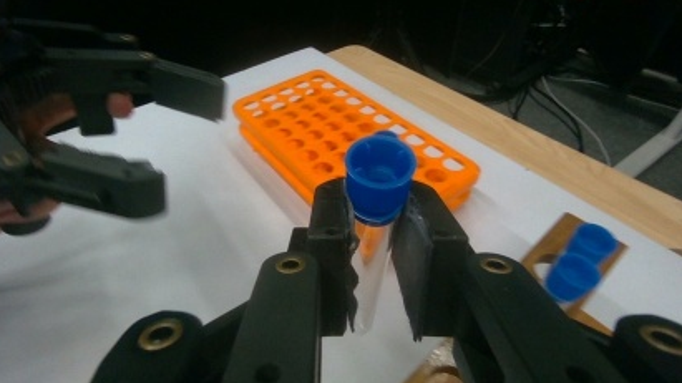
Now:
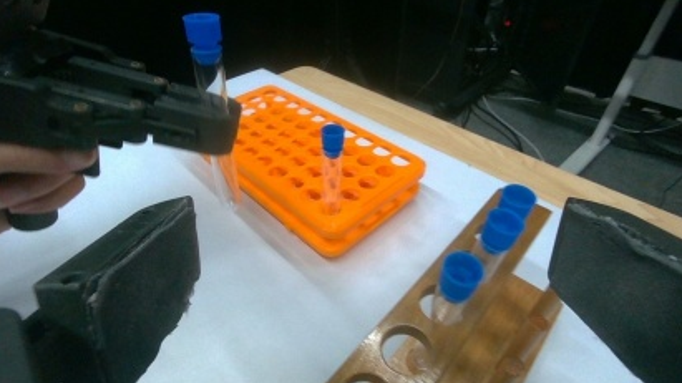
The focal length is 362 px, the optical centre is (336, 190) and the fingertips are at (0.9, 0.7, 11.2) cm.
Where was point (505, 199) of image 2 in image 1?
[578, 241]
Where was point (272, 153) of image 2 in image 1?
[319, 146]
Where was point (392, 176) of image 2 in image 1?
[444, 182]
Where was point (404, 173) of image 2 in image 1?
[456, 179]
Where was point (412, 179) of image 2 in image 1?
[465, 186]
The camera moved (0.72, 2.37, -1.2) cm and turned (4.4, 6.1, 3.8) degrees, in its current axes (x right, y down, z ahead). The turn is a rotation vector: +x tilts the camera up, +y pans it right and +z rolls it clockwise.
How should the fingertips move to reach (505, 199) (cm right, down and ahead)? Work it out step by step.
Same point in image 1: (578, 241)
Lens distortion: small
With the camera's turn undone = (578, 241) rotated by (-4.4, -6.1, -3.8) degrees = (532, 251)
Disparity in y = 251 - 199 = 52 px
Pixels from centre = 251 - 190 = 61 px
Depth = (focal length * move down - pixels from centre * move ahead) / disparity = (362 * 2.37 - 61 * (-1.2)) / 52 = (857.94 - (-73.2)) / 52 = 931.14 / 52 = 17.9 cm
Right of the camera = (x - centre x) * depth / focal length = (505 - 336) * 17.9 / 362 = 8.4 cm
Down from the camera = (y - centre y) * depth / focal length = (199 - 190) * 17.9 / 362 = 0.4 cm
Offset = (right, down, depth) - fingertips = (8.4, 0.4, 17.9) - (0.9, 0.7, 11.2) = (7.5, -0.3, 6.7) cm
Between the fingers? no
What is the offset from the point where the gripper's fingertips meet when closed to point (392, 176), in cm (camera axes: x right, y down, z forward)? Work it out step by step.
Same point in image 1: (444, 182)
Lens distortion: small
With the camera's turn undone = (444, 182) rotated by (-4.4, -6.1, -3.8) degrees = (403, 204)
Disparity in y = 204 - 176 = 28 px
Pixels from centre = 204 - 190 = 14 px
Depth = (focal length * move down - pixels from centre * move ahead) / disparity = (362 * 2.37 - 14 * (-1.2)) / 28 = (857.94 - (-16.8)) / 28 = 874.74 / 28 = 31.2 cm
Right of the camera = (x - centre x) * depth / focal length = (392 - 336) * 31.2 / 362 = 4.8 cm
Down from the camera = (y - centre y) * depth / focal length = (176 - 190) * 31.2 / 362 = -1.2 cm
Offset = (right, down, depth) - fingertips = (4.8, -1.2, 31.2) - (0.9, 0.7, 11.2) = (3.9, -1.9, 20.0) cm
Between the fingers? no
